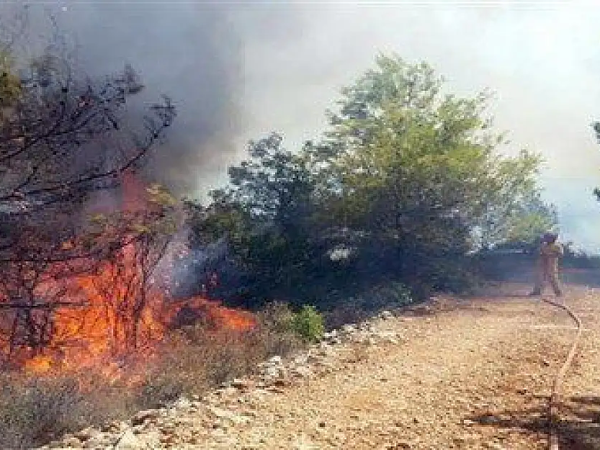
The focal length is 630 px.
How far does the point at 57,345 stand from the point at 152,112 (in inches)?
457

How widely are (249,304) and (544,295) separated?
869 centimetres

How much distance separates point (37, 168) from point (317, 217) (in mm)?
11369

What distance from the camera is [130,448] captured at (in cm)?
574

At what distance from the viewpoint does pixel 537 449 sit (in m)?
5.86

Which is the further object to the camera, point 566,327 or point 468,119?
point 468,119

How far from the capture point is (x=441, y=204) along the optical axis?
61.6 feet

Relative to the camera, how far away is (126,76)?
318 inches

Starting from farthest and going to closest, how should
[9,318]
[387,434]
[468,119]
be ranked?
[468,119] > [9,318] > [387,434]

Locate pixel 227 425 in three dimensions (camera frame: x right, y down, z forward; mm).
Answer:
(-750, 2083, 6520)

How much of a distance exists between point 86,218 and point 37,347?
347cm

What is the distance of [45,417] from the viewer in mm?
7141

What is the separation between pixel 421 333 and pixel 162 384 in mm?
5417

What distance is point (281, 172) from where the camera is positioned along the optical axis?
21085mm

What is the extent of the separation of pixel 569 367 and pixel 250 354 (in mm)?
4742

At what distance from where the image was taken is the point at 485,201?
1926cm

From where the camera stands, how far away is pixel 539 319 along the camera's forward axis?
13703 millimetres

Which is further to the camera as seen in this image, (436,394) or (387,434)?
(436,394)

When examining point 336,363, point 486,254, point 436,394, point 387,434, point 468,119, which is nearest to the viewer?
point 387,434

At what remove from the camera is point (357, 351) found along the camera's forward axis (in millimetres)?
10228

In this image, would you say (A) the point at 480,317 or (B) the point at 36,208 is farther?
(A) the point at 480,317

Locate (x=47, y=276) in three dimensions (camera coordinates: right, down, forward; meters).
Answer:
(-6.92, 1.42, 17.04)

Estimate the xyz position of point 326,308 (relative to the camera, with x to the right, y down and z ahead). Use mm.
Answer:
(776, 2447, 18462)
